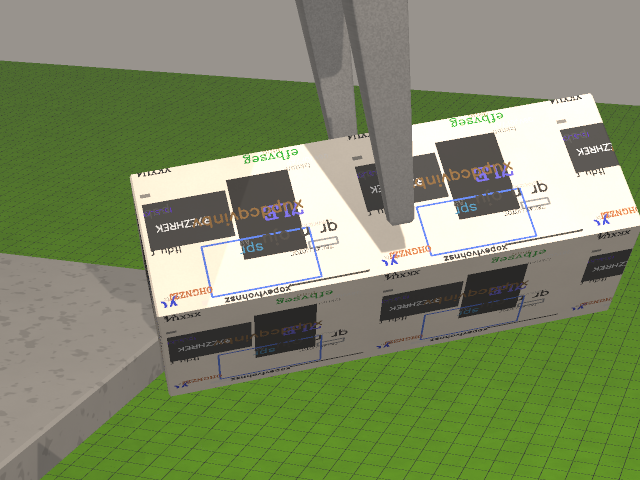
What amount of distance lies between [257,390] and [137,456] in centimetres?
34.0

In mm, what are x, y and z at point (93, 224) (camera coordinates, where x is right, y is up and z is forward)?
(-585, 40, 3814)

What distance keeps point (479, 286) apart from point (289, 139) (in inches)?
159.45

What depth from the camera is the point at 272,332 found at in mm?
622

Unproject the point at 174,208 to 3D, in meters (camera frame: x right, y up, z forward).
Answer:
(-0.061, 0.013, 0.614)

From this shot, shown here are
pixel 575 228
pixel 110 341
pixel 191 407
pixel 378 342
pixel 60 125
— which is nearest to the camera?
pixel 575 228

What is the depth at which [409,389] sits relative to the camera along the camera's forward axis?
280.9 cm

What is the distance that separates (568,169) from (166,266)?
17.5 cm

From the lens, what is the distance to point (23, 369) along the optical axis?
3.036 feet

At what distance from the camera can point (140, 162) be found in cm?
440.1

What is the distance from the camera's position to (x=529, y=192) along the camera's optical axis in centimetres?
62.2

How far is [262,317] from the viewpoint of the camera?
23.96 inches

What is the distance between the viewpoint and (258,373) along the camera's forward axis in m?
0.654

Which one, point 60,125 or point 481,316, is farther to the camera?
point 60,125

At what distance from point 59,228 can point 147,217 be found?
3226mm

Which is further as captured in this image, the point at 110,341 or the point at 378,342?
the point at 110,341

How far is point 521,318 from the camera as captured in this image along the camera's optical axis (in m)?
0.667

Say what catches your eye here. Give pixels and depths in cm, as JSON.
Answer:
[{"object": "box", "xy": [367, 282], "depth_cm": 60.3}]
